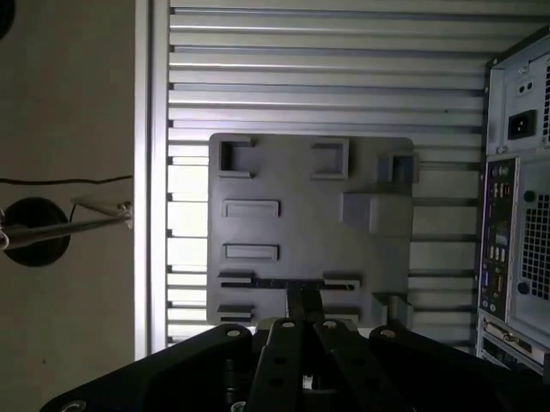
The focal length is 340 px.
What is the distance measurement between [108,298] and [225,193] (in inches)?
39.24

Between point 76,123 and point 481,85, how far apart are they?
3.873ft

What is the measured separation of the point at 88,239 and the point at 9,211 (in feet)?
0.893

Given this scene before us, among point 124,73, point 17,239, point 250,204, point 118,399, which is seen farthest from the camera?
point 124,73

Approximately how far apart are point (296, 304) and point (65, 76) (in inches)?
50.89

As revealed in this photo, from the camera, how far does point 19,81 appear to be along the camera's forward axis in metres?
1.120

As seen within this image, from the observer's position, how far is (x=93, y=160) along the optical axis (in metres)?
1.128

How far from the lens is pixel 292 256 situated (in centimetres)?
36.2

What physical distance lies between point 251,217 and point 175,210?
84 millimetres

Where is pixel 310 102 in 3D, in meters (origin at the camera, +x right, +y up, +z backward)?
(0.037, 0.114, -0.361)

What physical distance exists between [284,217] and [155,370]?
0.909 ft

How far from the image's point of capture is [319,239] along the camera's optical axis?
36.1 cm

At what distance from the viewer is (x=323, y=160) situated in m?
0.356

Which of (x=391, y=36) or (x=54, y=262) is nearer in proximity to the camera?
(x=391, y=36)

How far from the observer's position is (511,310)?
311 mm

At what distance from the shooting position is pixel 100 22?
110.7 centimetres

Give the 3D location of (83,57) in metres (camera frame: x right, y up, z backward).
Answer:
(-0.635, 0.503, -1.112)

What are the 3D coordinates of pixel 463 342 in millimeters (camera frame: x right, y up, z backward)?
(211, -149, -377)

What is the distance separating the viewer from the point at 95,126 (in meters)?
1.123

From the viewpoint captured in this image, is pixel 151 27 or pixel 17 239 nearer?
pixel 151 27

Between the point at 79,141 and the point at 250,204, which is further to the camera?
the point at 79,141

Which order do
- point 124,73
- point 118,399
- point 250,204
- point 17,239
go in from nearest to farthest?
point 118,399 < point 250,204 < point 17,239 < point 124,73

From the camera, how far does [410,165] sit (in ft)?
1.075
